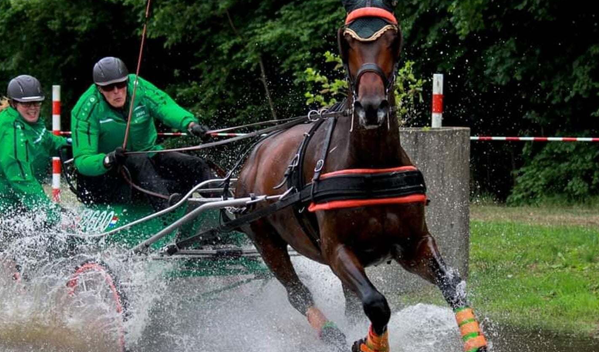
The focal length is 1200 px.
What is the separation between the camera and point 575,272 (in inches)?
388

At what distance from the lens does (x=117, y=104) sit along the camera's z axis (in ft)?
26.4

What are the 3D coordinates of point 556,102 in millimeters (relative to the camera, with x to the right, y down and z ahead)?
(3416, -979, 16107)

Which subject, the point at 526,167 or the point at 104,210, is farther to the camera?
the point at 526,167

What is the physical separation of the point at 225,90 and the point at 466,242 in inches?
469

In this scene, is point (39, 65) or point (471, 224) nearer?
point (471, 224)

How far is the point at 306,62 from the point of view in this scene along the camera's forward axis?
1836 centimetres

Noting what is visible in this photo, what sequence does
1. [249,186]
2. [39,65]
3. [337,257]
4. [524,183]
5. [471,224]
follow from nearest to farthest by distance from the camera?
1. [337,257]
2. [249,186]
3. [471,224]
4. [524,183]
5. [39,65]

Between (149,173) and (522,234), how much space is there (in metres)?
4.70

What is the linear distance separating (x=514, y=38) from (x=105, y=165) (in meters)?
9.81

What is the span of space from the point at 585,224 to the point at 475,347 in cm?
710

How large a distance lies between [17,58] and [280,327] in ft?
58.8

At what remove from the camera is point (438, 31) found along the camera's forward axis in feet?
56.0

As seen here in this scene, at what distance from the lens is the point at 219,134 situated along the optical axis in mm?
8160

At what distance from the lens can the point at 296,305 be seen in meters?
7.26

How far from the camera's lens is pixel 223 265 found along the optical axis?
7.80m

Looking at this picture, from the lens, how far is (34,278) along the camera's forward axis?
25.2 ft

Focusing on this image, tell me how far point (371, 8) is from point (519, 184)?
437 inches

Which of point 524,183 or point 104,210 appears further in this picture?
point 524,183

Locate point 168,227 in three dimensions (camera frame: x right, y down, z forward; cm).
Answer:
(-82, 32, 750)

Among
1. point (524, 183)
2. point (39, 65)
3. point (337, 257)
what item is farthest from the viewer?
point (39, 65)

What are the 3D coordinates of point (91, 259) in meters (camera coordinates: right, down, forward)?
(-1.30, 0.52, 7.50)

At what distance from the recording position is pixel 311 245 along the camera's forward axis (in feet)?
22.0
